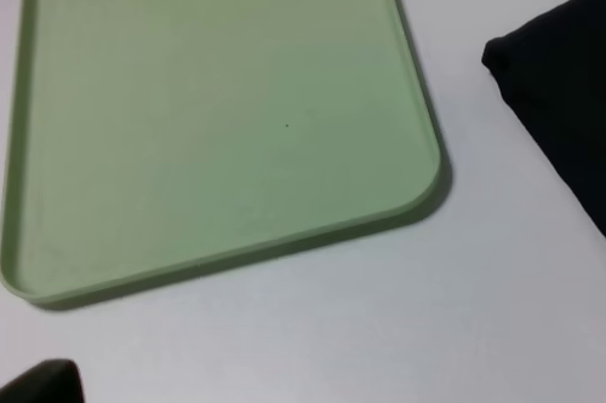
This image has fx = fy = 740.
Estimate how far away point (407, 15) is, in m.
0.491
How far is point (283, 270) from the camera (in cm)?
40.9
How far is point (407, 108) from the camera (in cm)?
44.8
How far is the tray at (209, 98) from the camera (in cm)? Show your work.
Physical size ~ 27.7 cm
Edges: (12, 119), (434, 119)
Size in pixels = 434 - 12 = 422 px
Depth = focal length * physical size / size in pixels = 740 * 27.7 / 422 = 48.6 cm
